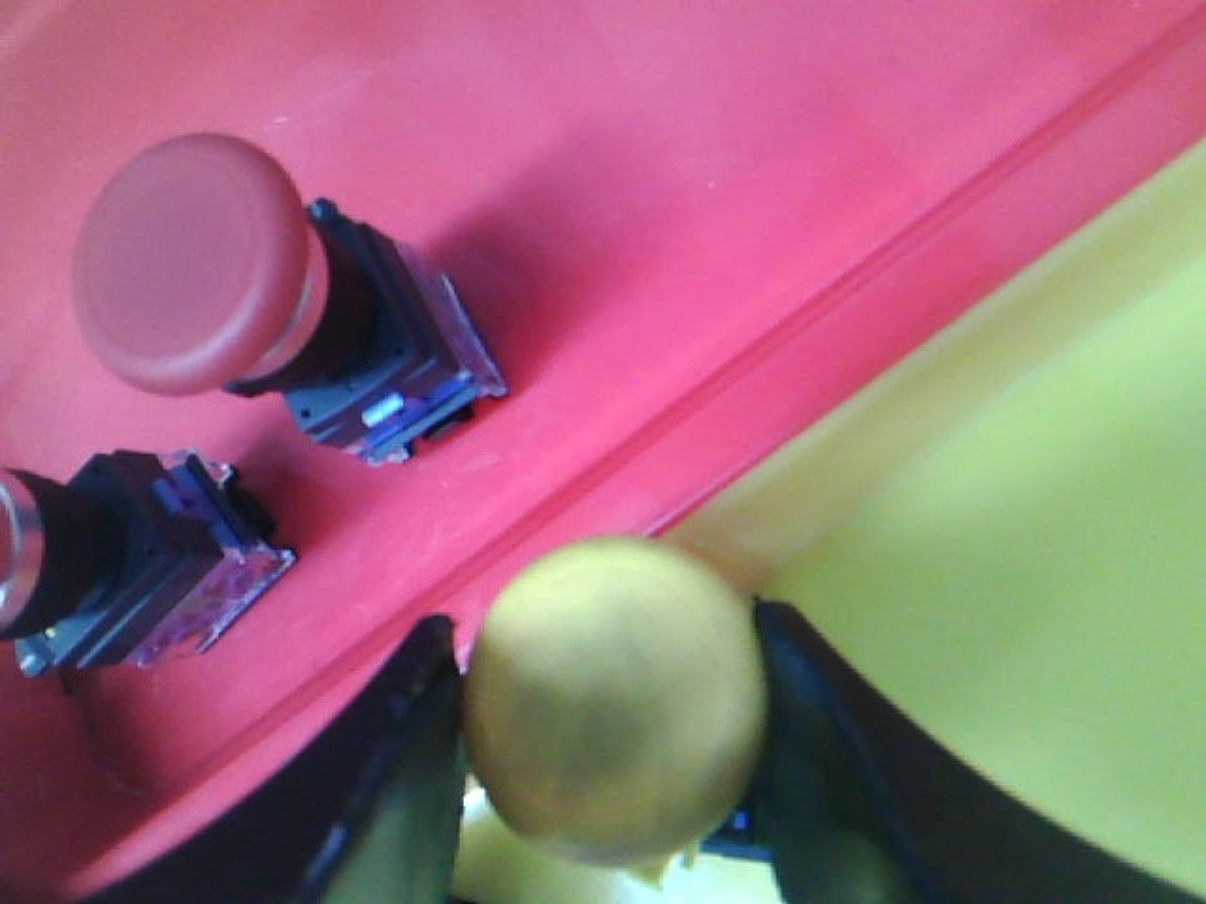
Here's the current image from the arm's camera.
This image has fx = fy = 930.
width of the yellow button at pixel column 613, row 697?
Measured across, the yellow button at pixel column 613, row 697 comes to 33mm.

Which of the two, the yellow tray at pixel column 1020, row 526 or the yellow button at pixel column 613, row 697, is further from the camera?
In this photo, of the yellow tray at pixel column 1020, row 526 and the yellow button at pixel column 613, row 697, the more distant one is the yellow tray.

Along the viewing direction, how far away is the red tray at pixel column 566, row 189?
The red tray at pixel column 566, row 189 is at a depth of 200mm.

